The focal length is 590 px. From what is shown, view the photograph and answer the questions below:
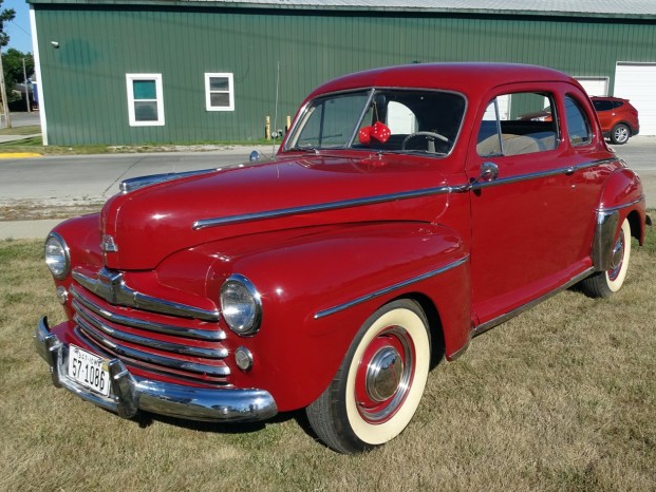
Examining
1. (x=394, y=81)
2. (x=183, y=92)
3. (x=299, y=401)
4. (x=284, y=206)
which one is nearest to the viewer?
(x=299, y=401)

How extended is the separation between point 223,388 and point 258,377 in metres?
0.17

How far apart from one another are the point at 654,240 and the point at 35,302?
19.8 ft

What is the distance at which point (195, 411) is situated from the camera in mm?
2318

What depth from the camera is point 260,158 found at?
3.89 m

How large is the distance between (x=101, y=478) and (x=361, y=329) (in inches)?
50.3

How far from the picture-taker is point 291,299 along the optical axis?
220cm

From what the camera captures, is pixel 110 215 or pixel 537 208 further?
pixel 537 208

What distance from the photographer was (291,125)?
13.7 feet

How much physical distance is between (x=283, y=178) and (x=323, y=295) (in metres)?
0.86

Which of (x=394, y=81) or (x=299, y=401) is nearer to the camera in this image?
(x=299, y=401)

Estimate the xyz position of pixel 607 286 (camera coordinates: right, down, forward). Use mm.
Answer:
(2201, 320, 4631)

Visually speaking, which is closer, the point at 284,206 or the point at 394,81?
the point at 284,206

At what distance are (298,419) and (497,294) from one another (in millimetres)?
1377

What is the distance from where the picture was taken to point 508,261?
3.49 meters

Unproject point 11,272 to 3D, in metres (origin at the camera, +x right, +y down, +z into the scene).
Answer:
(-2.85, 0.24, 5.35)

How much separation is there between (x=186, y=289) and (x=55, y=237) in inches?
46.2

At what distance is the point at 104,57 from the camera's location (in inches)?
717

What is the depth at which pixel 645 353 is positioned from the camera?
11.8 ft

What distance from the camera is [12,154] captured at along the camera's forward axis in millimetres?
16148

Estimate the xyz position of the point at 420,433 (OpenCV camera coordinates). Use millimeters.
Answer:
(442, 891, 2808)

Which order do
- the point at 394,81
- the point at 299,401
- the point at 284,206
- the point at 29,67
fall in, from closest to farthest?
the point at 299,401 → the point at 284,206 → the point at 394,81 → the point at 29,67

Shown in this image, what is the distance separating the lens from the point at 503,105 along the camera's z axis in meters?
3.55
